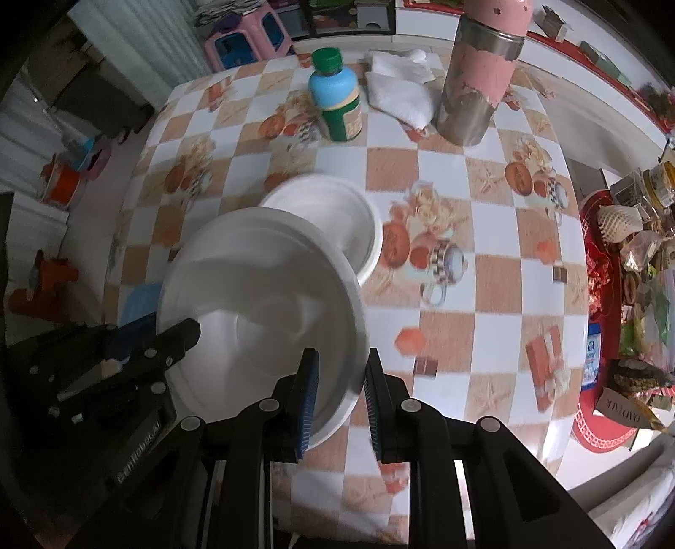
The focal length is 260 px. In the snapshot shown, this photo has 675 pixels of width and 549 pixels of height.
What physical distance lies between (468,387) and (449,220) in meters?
0.18

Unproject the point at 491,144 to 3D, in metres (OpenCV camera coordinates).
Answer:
(0.206, -0.196, 0.270)

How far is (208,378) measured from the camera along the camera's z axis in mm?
155

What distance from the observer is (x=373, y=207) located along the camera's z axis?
0.23 m

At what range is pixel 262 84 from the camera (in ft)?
1.08

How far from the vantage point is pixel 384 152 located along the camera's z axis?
0.29 m

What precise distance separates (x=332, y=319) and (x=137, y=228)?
386 millimetres

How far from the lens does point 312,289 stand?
15.0 cm

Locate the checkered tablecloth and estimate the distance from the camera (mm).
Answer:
(484,220), 261 mm

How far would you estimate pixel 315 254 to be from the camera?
12.9 centimetres

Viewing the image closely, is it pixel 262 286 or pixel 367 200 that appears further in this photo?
pixel 367 200

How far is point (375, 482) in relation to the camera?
24.0cm

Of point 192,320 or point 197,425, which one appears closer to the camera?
point 197,425

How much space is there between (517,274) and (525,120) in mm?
257

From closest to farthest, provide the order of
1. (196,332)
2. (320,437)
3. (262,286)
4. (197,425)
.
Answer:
1. (197,425)
2. (320,437)
3. (196,332)
4. (262,286)

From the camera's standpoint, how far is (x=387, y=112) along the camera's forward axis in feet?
0.96

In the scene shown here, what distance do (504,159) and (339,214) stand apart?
0.783 feet

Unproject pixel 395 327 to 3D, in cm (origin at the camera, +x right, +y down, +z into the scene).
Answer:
(5.7, 4.0, 26.1)
